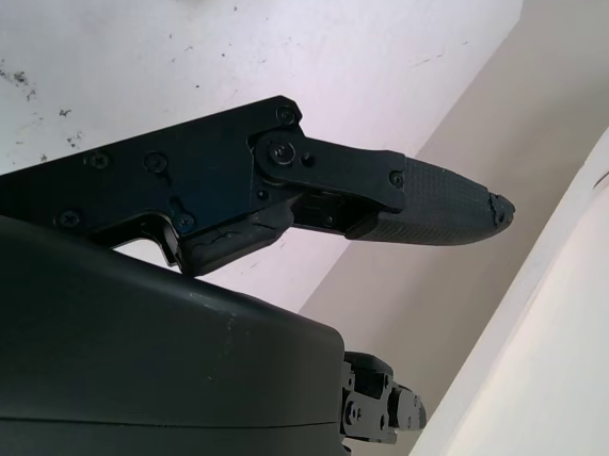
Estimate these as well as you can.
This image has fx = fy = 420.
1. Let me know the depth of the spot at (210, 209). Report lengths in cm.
About 8.1 cm.
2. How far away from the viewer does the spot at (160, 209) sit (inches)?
About 3.0 in.
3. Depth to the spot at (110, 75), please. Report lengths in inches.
About 9.7 in.
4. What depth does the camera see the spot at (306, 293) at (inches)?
About 22.0 in.
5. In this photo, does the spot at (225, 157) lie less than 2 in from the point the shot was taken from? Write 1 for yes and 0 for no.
0
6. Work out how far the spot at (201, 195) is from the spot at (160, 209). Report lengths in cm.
About 0.8 cm.
